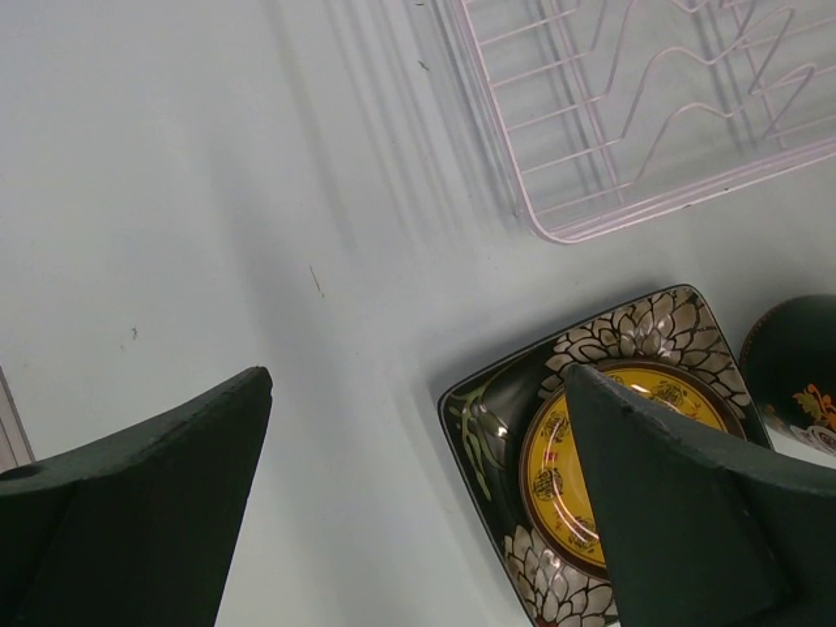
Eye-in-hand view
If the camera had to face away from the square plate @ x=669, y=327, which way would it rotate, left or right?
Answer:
Left
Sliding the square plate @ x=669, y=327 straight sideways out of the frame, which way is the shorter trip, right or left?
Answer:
Right
